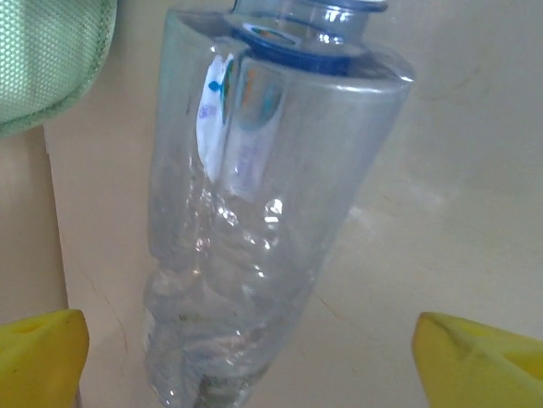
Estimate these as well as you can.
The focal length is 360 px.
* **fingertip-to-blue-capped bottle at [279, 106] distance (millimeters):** 57
